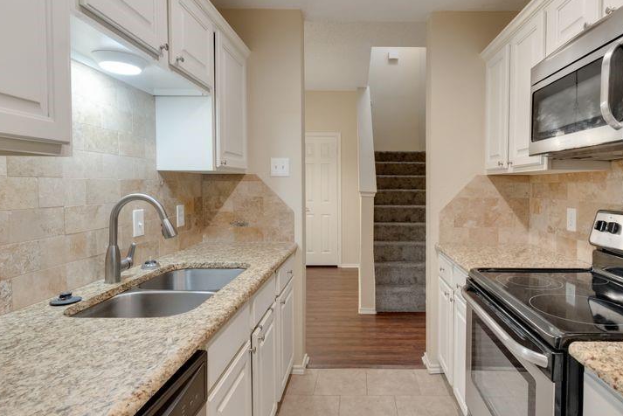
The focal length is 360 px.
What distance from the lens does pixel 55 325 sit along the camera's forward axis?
1173mm

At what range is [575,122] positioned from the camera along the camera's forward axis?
4.16 ft

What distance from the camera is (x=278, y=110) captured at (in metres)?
2.51

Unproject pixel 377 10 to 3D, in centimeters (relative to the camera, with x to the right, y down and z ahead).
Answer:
(46, -136, 235)

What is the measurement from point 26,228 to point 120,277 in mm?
389

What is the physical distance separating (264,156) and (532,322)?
6.32 feet

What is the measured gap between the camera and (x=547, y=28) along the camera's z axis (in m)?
1.52

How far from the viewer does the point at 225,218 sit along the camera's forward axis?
8.52ft

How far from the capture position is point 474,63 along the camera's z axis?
232cm

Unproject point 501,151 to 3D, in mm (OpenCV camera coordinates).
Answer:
(1148, -340, 2032)

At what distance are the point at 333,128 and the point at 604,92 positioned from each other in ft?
14.7

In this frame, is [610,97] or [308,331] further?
[308,331]

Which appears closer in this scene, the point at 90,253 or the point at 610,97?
the point at 610,97

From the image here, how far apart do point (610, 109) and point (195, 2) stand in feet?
5.78

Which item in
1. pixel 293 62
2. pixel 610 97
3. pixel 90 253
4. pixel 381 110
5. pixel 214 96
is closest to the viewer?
pixel 610 97

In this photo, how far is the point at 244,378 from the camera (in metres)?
1.48

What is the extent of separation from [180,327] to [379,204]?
3542 mm

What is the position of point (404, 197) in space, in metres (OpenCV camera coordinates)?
(1.17, -0.15, 4.38)

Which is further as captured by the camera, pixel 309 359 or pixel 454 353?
pixel 309 359

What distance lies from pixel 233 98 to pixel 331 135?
10.7ft

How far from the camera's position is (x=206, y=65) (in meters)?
1.88

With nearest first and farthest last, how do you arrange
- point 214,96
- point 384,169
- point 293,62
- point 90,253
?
point 90,253 < point 214,96 < point 293,62 < point 384,169

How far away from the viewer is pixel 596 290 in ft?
4.31
